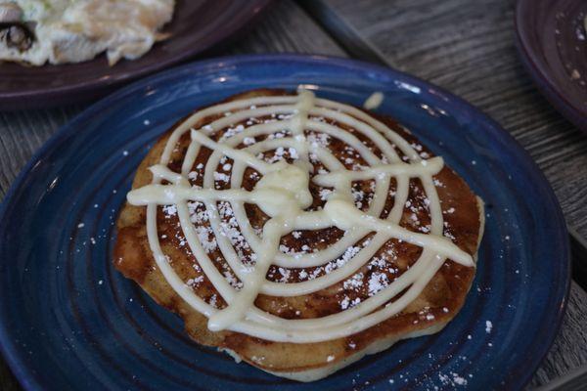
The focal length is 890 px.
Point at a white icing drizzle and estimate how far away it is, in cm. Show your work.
Pixel: (294, 216)
Opposite edges: (133, 190), (471, 257)
Apparent span = sqrt((471 - 133)^2 + (257 - 190)^2) = 345 px
Physical span: about 16.1 cm
Distance from the camera = focal length * physical span / apparent span = 890 * 16.1 / 345 = 41.5 cm
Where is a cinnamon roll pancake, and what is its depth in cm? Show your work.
Pixel: (298, 231)
Opposite edges: (122, 210), (474, 254)
Apparent span = sqrt((474 - 122)^2 + (254 - 210)^2) = 355 px
Physical span: about 16.4 cm
Distance from the camera = focal length * physical span / apparent span = 890 * 16.4 / 355 = 41.1 cm
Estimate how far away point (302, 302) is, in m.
0.395
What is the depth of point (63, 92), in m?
0.494
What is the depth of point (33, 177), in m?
0.447
